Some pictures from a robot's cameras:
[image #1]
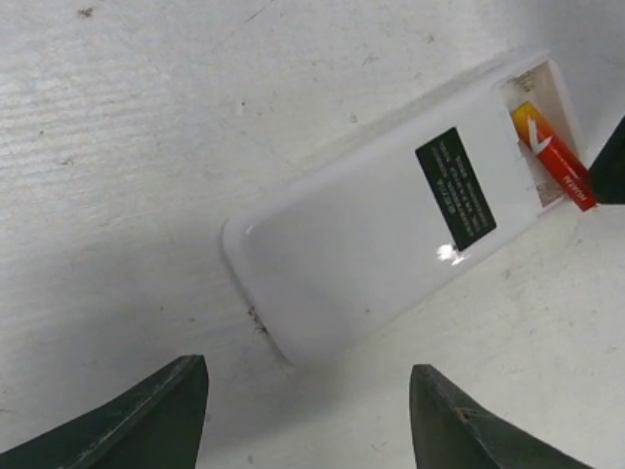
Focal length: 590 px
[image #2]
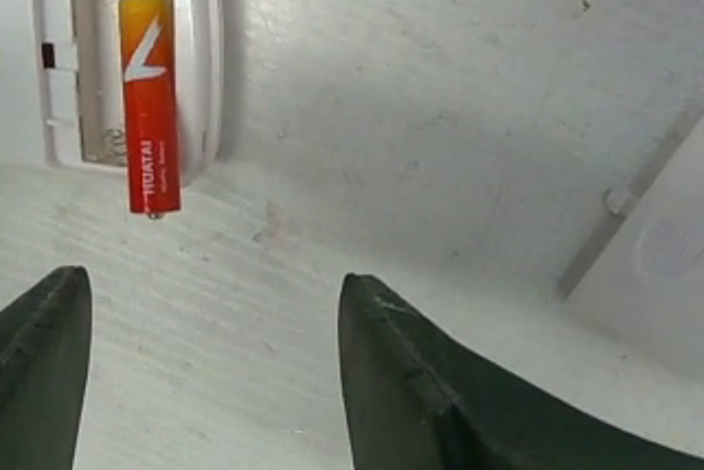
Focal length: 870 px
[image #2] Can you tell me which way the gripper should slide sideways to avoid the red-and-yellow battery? right
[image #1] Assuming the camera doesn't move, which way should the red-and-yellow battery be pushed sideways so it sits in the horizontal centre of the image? left
